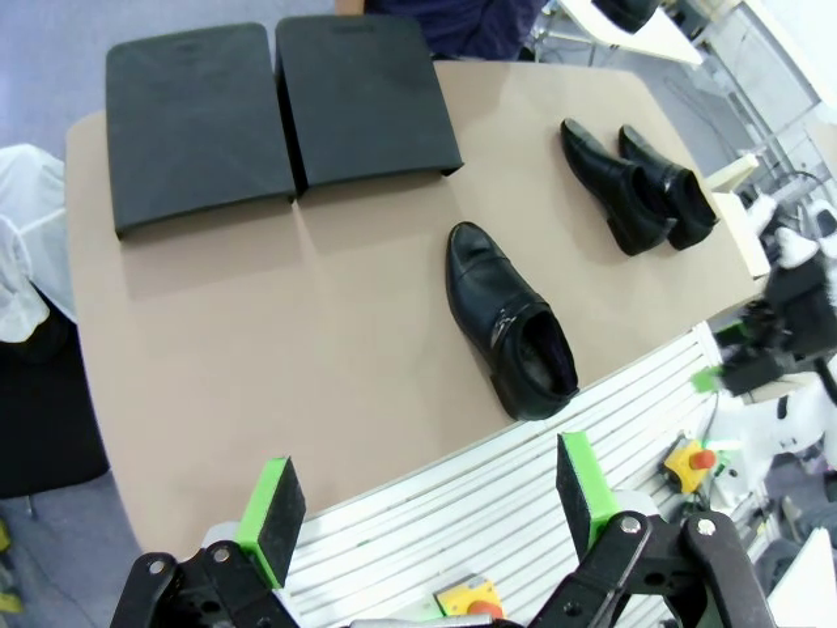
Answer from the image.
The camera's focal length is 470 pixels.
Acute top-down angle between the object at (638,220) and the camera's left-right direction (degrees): 60
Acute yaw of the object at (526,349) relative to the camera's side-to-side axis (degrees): 66
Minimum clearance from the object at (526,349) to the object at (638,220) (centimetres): 25.0
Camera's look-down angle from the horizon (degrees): 64
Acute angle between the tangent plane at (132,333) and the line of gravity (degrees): 90
